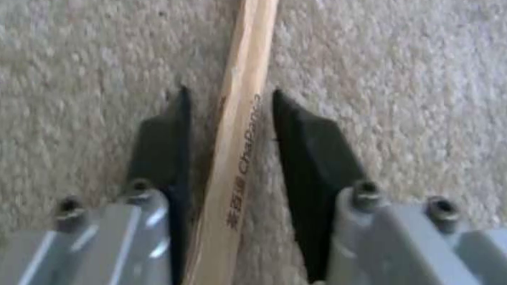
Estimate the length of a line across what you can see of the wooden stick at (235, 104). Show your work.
Real size: about 1.5 cm
Opposite edges: (219, 101), (259, 109)
Apparent size = sqrt((259 - 219)^2 + (109 - 101)^2) = 41 px
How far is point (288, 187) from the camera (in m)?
0.108
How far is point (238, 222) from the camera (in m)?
0.111
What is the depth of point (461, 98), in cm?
16.6
